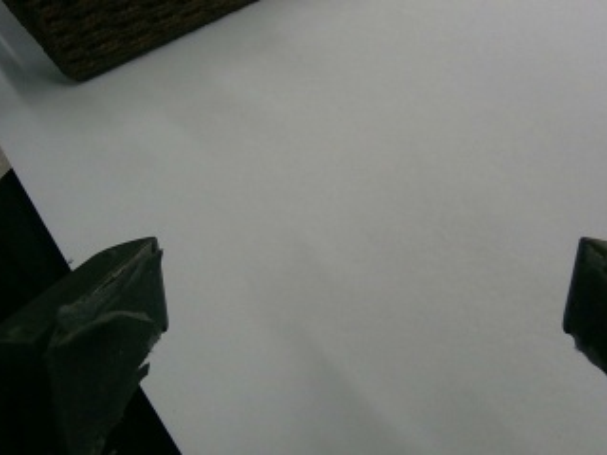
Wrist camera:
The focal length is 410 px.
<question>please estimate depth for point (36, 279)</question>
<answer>334 mm</answer>
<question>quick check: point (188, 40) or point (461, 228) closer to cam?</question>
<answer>Point (461, 228)</answer>
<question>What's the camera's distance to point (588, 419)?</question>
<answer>167 mm</answer>
